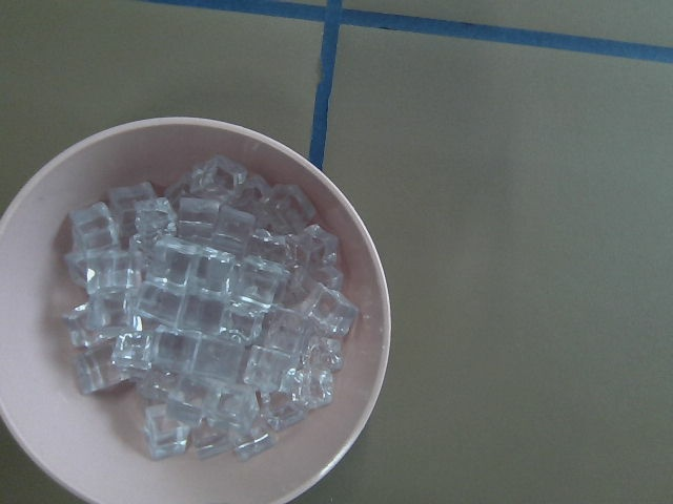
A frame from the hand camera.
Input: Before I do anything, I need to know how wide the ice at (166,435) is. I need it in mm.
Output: 24mm
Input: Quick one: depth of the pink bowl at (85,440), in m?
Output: 0.267m
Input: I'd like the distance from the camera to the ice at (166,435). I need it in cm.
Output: 28.3cm
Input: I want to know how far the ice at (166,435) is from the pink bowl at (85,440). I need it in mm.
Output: 42mm
